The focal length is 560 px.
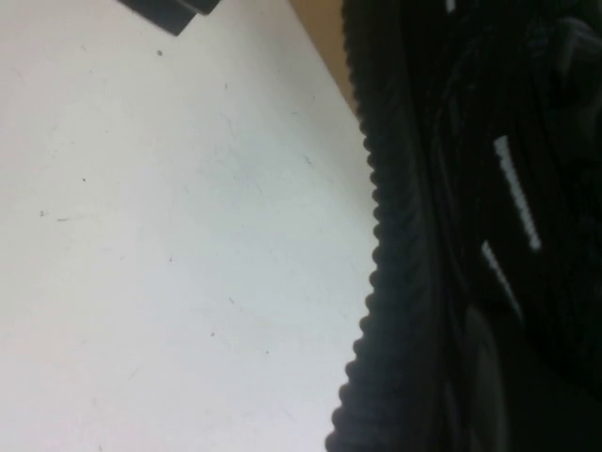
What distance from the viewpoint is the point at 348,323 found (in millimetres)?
380

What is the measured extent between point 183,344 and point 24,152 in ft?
0.492

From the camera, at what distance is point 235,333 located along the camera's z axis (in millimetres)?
360

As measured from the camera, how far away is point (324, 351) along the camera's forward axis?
1.223 ft

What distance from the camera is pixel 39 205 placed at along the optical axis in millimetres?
340

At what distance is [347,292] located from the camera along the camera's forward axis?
0.382 m

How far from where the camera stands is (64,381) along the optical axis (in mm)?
331

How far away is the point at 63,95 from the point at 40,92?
1.3 centimetres

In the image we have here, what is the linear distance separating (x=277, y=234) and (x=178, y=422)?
0.430 ft

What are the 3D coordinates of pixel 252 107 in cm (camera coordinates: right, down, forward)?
(-2.7, -8.4, 38.3)

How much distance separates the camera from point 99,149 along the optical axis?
354 millimetres

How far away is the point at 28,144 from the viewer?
34.3 cm

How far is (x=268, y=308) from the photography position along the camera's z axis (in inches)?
14.45

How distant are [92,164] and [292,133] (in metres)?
0.131

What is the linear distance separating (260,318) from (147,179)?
114 millimetres

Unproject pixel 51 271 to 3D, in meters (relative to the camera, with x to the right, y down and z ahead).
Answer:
(-0.143, 0.023, 0.337)

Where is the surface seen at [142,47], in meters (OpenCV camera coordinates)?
(-0.098, -0.120, 0.370)

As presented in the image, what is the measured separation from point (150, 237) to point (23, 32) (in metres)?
0.148
